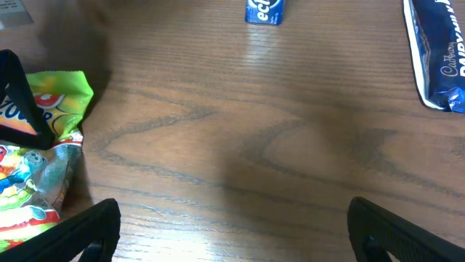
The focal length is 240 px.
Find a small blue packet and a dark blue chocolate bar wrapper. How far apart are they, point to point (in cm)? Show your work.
Small blue packet: at (262, 12), depth ≈ 23.3 cm
Dark blue chocolate bar wrapper: at (431, 22), depth ≈ 21.4 cm
Gap across the image ≈ 15.3 cm
Depth gap = 23.3 - 21.4 = 1.9 cm
Straight-line distance = √(gap across the image² + depth gap²) = √(15.3² + 1.9²) = 15.4 cm
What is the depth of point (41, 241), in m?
0.064
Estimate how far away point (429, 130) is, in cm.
19.8
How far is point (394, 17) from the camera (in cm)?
24.0
